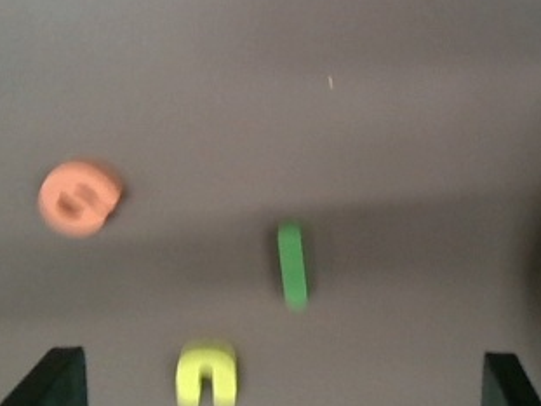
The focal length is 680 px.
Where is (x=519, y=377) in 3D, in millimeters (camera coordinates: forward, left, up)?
(134, -49, -34)

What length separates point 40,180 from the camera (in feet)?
0.84

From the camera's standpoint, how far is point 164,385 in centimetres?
28.9

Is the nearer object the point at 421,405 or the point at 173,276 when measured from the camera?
the point at 173,276

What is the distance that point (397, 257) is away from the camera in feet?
0.86

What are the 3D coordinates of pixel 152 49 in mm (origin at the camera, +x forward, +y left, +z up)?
(234, 41, 53)

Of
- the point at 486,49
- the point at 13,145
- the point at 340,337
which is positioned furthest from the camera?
the point at 340,337

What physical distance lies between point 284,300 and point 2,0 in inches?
5.88

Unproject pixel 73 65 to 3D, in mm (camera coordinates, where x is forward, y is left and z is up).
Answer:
(237, 68, 48)

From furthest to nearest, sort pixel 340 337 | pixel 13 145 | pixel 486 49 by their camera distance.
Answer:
pixel 340 337
pixel 13 145
pixel 486 49

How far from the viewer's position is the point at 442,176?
0.815ft

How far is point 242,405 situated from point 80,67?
0.497 ft

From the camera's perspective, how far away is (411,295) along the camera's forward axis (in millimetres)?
269

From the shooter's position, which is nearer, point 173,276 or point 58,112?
point 58,112

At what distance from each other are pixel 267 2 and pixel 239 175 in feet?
0.21

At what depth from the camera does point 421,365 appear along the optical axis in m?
0.28

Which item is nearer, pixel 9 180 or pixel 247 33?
pixel 247 33

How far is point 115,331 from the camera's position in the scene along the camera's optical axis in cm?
27.9

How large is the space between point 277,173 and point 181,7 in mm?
68

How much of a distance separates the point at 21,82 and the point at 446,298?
0.585 feet

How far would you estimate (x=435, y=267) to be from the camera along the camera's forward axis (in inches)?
10.37

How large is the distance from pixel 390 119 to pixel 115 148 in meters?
0.10

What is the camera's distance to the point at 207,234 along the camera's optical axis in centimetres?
26.1
